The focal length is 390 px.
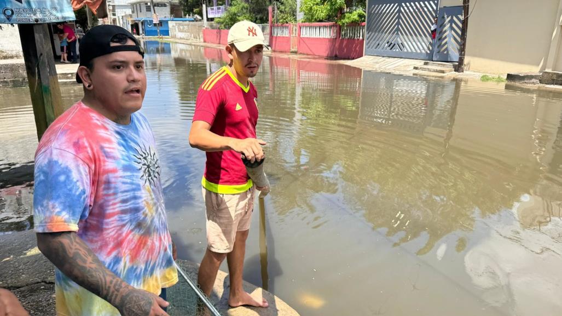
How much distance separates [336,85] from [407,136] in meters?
5.81

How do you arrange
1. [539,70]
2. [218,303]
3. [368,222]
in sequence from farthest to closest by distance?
[539,70], [368,222], [218,303]

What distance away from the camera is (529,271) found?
3201mm

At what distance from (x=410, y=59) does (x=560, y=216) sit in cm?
1442

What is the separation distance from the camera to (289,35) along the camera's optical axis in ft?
90.2

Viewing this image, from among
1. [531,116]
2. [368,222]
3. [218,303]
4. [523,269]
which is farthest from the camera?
[531,116]

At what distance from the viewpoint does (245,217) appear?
8.22ft

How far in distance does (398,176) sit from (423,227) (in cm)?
128

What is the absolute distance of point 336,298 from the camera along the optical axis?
2.96m

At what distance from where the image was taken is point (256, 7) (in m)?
35.1

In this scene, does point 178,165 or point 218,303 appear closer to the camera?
point 218,303

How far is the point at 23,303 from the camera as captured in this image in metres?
2.54

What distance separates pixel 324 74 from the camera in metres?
14.9

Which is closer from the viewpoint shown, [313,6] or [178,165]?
[178,165]

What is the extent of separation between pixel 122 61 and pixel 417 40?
17832mm

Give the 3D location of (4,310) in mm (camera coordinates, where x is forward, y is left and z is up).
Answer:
(1097, 769, -423)

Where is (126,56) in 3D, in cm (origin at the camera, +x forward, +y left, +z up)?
(134, 53, 35)

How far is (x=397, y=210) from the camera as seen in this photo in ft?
13.9

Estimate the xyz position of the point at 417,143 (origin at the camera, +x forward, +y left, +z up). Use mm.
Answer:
(6352, -2195, 238)

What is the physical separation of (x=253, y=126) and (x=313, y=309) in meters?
1.42

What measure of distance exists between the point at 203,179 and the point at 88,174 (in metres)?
1.26

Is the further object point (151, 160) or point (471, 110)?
point (471, 110)

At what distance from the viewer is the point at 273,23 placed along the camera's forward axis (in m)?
30.0
